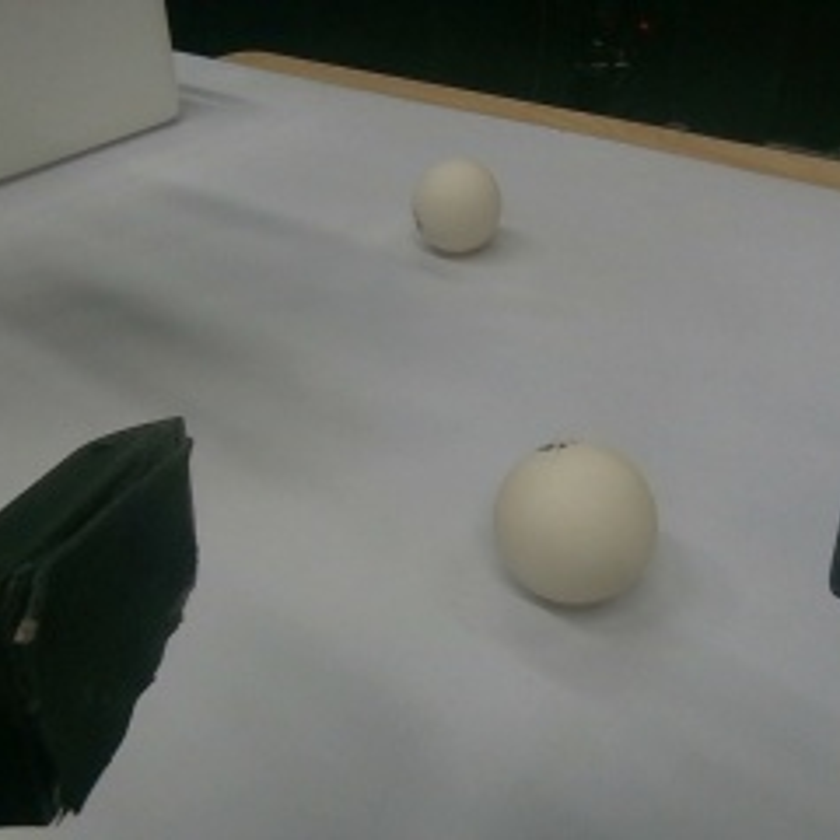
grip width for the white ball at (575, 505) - 4 cm.
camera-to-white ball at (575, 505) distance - 17 cm.
